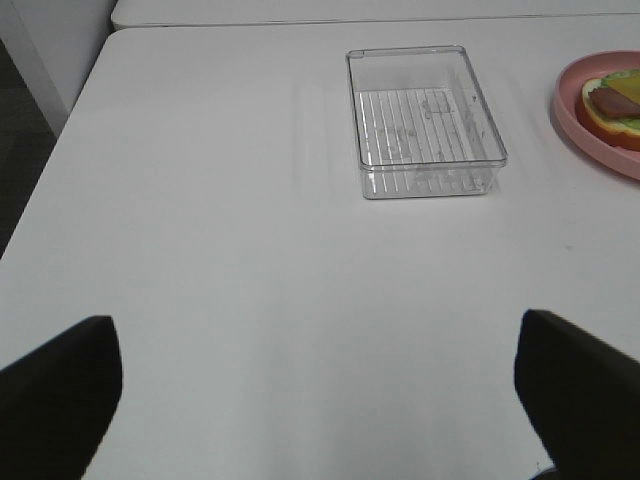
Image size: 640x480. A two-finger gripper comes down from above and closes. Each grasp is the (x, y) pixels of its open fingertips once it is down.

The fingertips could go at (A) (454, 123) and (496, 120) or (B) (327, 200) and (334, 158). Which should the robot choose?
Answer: A

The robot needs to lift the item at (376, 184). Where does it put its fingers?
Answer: [[453, 128], [502, 130]]

